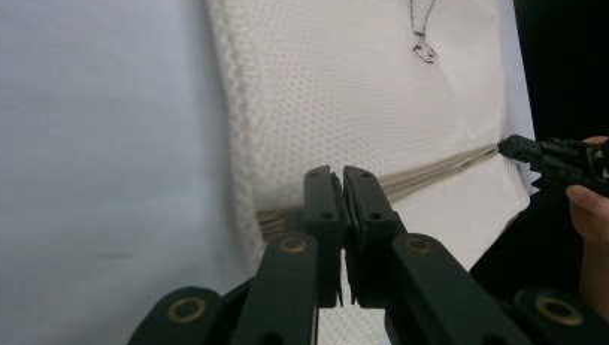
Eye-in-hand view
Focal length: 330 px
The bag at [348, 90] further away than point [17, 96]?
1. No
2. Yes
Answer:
2
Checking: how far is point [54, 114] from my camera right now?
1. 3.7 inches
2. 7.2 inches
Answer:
1
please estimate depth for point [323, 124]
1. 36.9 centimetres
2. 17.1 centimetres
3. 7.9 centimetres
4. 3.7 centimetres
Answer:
2
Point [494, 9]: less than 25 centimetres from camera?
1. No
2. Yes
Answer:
1
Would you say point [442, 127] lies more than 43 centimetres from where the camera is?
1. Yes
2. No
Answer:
2
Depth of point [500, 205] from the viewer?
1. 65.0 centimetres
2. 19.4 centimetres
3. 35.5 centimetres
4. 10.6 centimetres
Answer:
3
